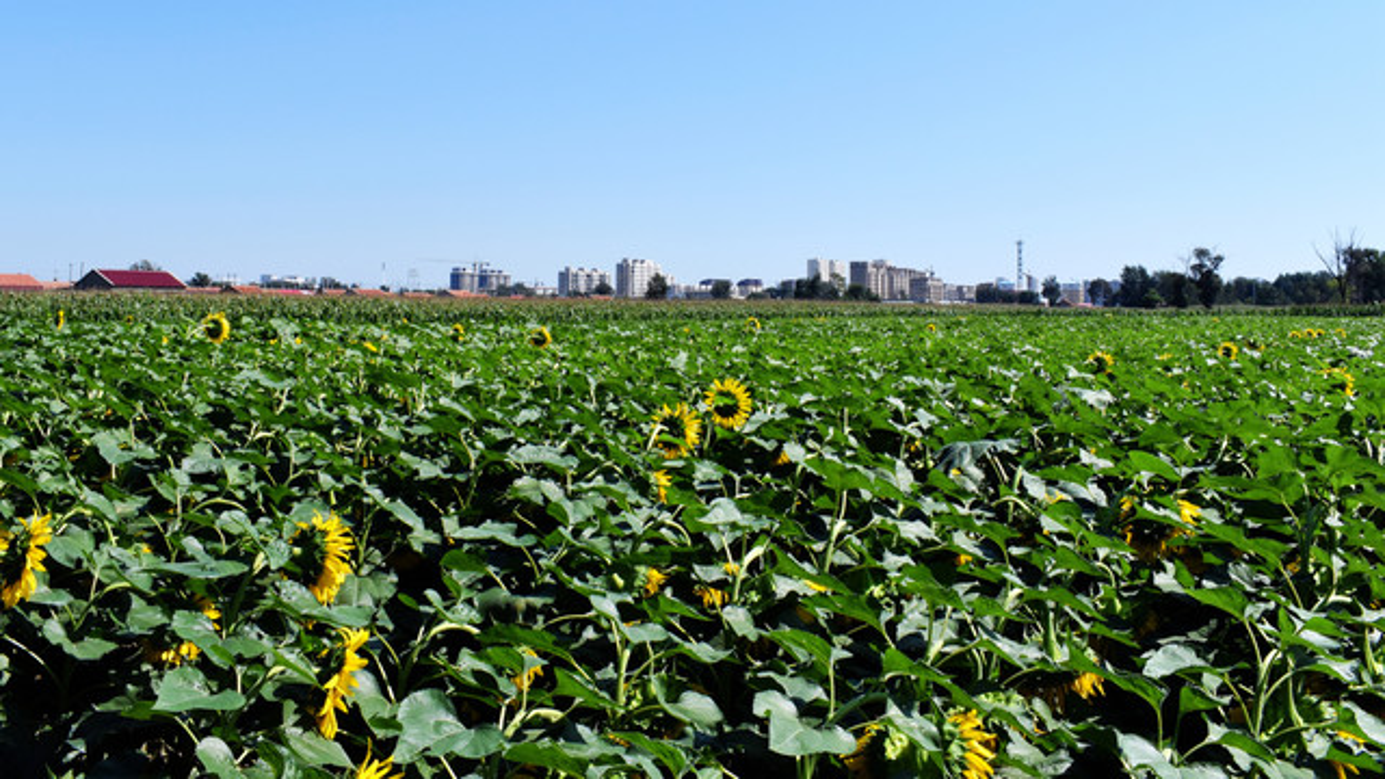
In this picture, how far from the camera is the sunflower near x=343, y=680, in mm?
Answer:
Roughly 1995 mm.
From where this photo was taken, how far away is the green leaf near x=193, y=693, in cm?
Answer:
Roughly 180.0 cm.
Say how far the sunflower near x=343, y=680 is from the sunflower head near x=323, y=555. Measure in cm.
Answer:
Roughly 49.1 cm.
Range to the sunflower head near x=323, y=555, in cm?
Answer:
Roughly 241.4 cm.
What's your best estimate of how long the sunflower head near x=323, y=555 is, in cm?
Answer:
Roughly 21.3 cm.
